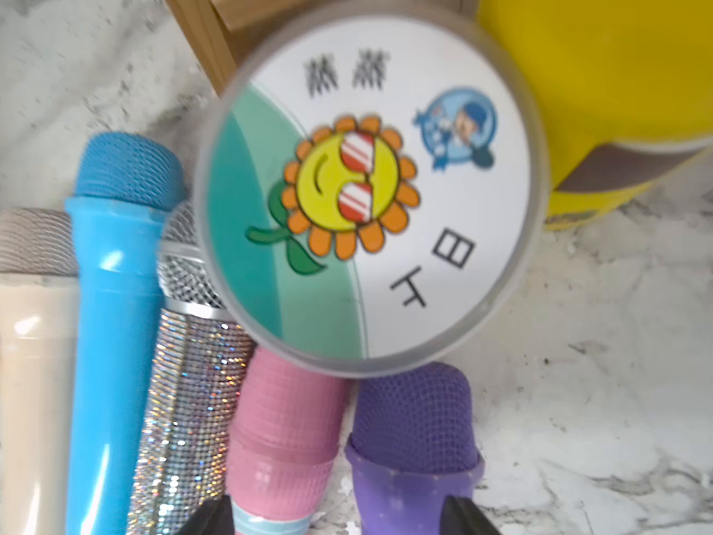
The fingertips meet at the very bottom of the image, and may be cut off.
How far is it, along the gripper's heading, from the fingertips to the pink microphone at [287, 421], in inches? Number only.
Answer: 1.5
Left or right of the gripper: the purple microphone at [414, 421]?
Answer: right
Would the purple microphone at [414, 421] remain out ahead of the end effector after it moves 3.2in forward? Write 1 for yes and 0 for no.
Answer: 0
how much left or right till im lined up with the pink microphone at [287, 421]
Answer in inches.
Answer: left 0.6
